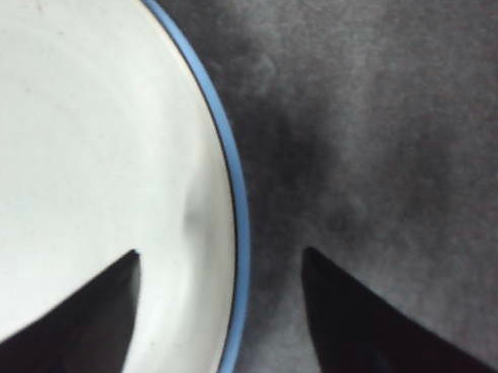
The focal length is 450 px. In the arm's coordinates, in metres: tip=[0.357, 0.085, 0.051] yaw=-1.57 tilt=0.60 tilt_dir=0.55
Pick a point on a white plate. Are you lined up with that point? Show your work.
White plate: pixel (20, 146)
Spot straight below the gripper: (225, 263)
Error right in the image ≈ -0.081 m
Error up in the image ≈ 0.036 m
Image right, in the arm's axes = (cos(yaw), sin(yaw)) = (cos(-1.57), sin(-1.57)) = (0.001, -1.000)
Image up, in the arm's axes = (-sin(yaw), cos(yaw)) = (1.000, 0.001)
Move = error right × image right + error up × image up = -0.081 × (0.001, -1.000) + 0.036 × (1.000, 0.001) = (0.036, 0.081) m
New position = tip + move = (0.357, 0.085) + (0.036, 0.081) = (0.393, 0.166) m
Distance to move = √(0.036² + 0.081²) = 0.089 m
Lined up (within 0.02 m)? 0.089 ≥ 0.02, so no
